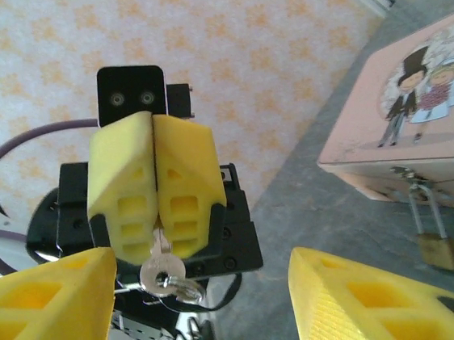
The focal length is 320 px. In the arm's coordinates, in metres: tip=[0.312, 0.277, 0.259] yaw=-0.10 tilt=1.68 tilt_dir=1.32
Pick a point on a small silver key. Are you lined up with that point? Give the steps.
Small silver key: pixel (157, 269)
Where the gripper would land if lowered straight down: below the picture
Offset right in the picture ≈ -0.025 m
Offset up in the picture ≈ 0.022 m
Picture right, in the arm's axes = (cos(yaw), sin(yaw)) = (cos(-0.10), sin(-0.10)) = (0.995, -0.100)
Picture up, in the arm's axes = (-sin(yaw), cos(yaw)) = (0.100, 0.995)
Move = offset right × picture right + offset up × picture up = -0.025 × (0.995, -0.100) + 0.022 × (0.100, 0.995) = (-0.023, 0.024) m
New position = tip + move = (0.312, 0.277) + (-0.023, 0.024) = (0.289, 0.301) m
Length of the move = √((-0.023)² + 0.024²) = 0.033 m
Lined up (within 0.02 m)? 0.033 ≥ 0.02, so no
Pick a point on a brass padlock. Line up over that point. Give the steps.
Brass padlock: pixel (435, 249)
Where the gripper would land if lowered straight down: below the picture
Offset right in the picture ≈ 0.034 m
Offset up in the picture ≈ 0.155 m
Picture right, in the arm's axes = (cos(yaw), sin(yaw)) = (cos(-0.10), sin(-0.10)) = (0.995, -0.100)
Picture up, in the arm's axes = (-sin(yaw), cos(yaw)) = (0.100, 0.995)
Move = offset right × picture right + offset up × picture up = 0.034 × (0.995, -0.100) + 0.155 × (0.100, 0.995) = (0.049, 0.151) m
New position = tip + move = (0.312, 0.277) + (0.049, 0.151) = (0.361, 0.428) m
Length of the move = √(0.049² + 0.151²) = 0.159 m
Lined up to begin with (within 0.02 m)? 0.159 ≥ 0.02, so no
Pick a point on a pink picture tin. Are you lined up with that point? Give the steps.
Pink picture tin: pixel (393, 126)
Where the gripper would land if lowered straight down: below the picture
Offset right in the picture ≈ 0.102 m
Offset up in the picture ≈ 0.214 m
Picture right, in the arm's axes = (cos(yaw), sin(yaw)) = (cos(-0.10), sin(-0.10)) = (0.995, -0.100)
Picture up, in the arm's axes = (-sin(yaw), cos(yaw)) = (0.100, 0.995)
Move = offset right × picture right + offset up × picture up = 0.102 × (0.995, -0.100) + 0.214 × (0.100, 0.995) = (0.123, 0.203) m
New position = tip + move = (0.312, 0.277) + (0.123, 0.203) = (0.435, 0.480) m
Length of the move = √(0.123² + 0.203²) = 0.237 m
Lined up (within 0.02 m)? 0.237 ≥ 0.02, so no
